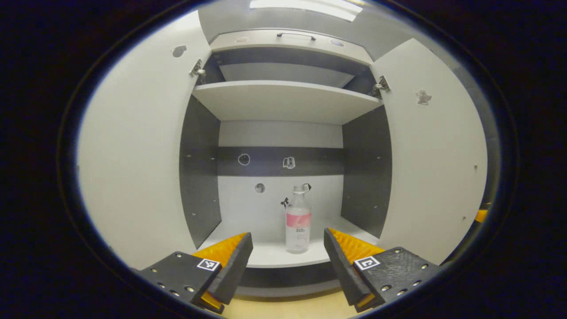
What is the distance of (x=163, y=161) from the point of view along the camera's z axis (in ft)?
0.58

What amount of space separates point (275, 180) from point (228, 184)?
0.584ft

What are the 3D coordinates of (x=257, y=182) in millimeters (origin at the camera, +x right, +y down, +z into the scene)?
(-97, 84, 510)

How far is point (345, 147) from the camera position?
21.39 inches

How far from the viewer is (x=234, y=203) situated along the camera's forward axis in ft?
1.64

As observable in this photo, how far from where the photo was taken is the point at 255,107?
397mm

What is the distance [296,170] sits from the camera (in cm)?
52.8

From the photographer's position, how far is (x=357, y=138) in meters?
0.46

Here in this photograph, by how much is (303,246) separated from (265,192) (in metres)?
0.27

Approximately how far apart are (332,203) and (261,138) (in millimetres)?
415

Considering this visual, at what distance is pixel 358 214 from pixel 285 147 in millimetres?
391

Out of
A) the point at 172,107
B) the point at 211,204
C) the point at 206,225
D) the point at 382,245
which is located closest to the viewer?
the point at 172,107

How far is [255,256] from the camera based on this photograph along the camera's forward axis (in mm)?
281

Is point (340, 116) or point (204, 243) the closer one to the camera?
point (204, 243)

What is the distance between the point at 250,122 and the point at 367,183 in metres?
0.48

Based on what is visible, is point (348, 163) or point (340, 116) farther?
point (348, 163)

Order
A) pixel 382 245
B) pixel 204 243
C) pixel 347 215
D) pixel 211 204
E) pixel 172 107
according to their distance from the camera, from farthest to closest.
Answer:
1. pixel 347 215
2. pixel 211 204
3. pixel 204 243
4. pixel 382 245
5. pixel 172 107

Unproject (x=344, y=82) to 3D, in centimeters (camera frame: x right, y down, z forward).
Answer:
(24.7, -36.8, 44.9)

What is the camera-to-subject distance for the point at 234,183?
1.639ft

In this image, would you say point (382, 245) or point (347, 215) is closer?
point (382, 245)

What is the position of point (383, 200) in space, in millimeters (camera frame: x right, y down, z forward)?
(276, 118, 306)

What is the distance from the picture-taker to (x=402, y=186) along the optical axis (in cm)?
23.8

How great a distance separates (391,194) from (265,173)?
419mm
